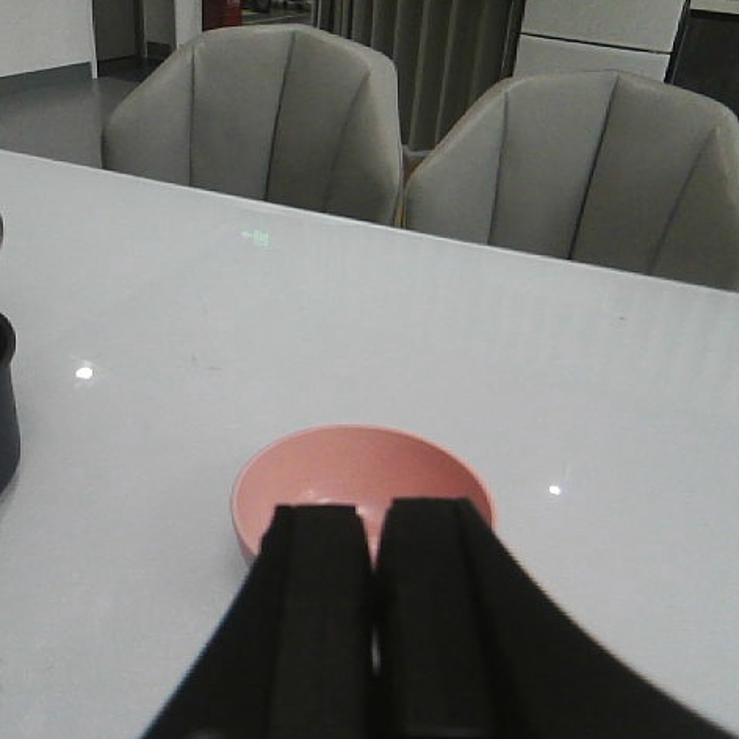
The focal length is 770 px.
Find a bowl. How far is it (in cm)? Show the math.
Position in the image: (364, 486)
Endpoints: (234, 489), (490, 496)
Size in the image = sqrt((490 - 234)^2 + (496 - 489)^2) = 256 px
True size ≈ 13.6 cm
Distance = focal length * true size / size in the image = 770 * 13.6 / 256 = 40.9 cm
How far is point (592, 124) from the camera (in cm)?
111.7
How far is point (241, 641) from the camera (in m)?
0.08
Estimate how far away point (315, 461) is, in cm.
44.1
